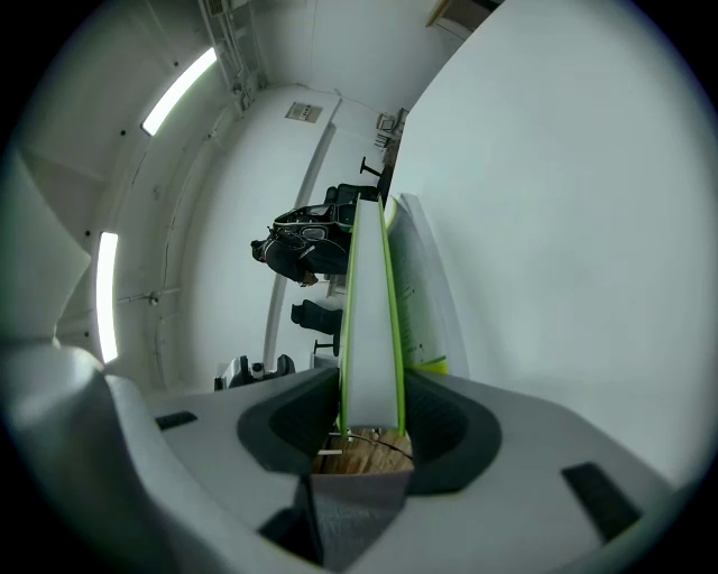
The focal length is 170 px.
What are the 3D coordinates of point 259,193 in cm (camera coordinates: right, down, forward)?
(-160.0, -140.7, 212.8)

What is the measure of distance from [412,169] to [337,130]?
10.941ft

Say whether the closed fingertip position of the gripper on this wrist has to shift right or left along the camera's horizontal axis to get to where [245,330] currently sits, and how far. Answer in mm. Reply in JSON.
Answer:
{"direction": "left", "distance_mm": 1873}

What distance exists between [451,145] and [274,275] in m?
2.611

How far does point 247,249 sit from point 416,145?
105.57 inches

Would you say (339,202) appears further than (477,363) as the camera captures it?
Yes

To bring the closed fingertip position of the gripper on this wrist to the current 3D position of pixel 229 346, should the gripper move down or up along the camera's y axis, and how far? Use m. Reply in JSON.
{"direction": "down", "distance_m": 0.937}

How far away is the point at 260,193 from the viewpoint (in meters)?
2.132

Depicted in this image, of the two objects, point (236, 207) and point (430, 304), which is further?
point (236, 207)

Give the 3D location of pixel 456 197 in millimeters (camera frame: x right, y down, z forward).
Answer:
(89, -87, 144)

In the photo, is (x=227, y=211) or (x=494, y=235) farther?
(x=227, y=211)

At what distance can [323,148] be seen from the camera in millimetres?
2330

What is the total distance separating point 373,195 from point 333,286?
1320mm

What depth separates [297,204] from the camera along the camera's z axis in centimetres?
234.2

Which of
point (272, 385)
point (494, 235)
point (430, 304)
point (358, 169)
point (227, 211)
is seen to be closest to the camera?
point (272, 385)

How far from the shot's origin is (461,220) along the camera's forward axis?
133 millimetres

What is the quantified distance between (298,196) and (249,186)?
812mm

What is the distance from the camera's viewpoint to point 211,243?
201.4 cm

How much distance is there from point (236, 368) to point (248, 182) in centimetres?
304.1

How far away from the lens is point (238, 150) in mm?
1920

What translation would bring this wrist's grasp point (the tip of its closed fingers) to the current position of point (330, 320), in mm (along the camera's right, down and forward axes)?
(-495, 437, 2267)

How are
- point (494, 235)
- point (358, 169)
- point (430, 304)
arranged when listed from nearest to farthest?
point (494, 235) → point (430, 304) → point (358, 169)

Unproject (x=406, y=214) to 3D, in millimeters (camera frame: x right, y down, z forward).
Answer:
(52, -90, 200)

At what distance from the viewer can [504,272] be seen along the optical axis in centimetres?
8.9

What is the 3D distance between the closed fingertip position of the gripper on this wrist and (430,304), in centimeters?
7.5

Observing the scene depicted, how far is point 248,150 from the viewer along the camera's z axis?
6.459ft

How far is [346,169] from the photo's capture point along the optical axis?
2.465 m
